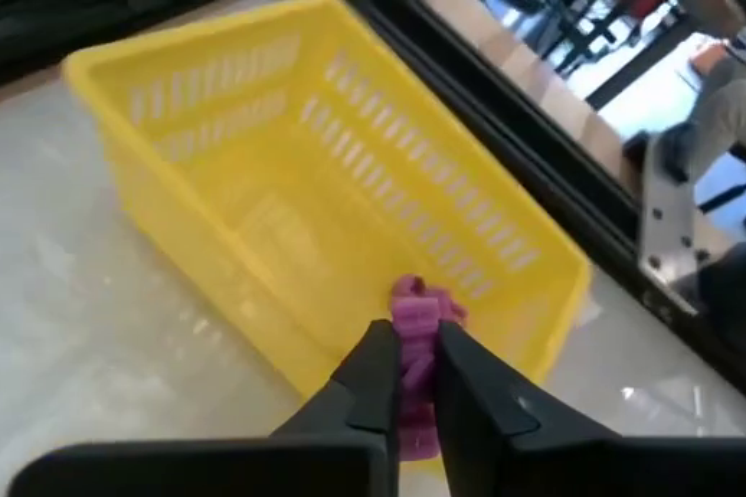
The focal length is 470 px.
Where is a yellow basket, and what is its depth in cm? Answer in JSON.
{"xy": [327, 189], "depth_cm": 20.9}
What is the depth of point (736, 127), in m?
1.56
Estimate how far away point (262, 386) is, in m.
0.16
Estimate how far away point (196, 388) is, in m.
0.15
